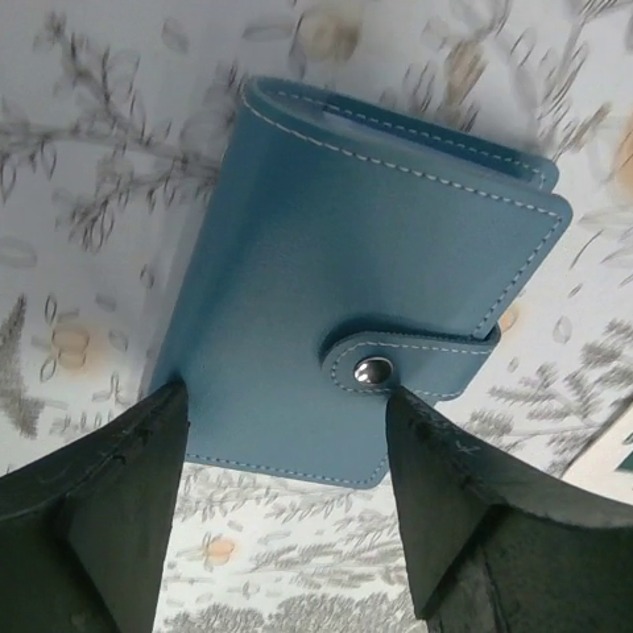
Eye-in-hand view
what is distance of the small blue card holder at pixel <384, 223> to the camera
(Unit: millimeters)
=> 121
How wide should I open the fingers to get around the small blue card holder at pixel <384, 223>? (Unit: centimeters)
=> 7.8
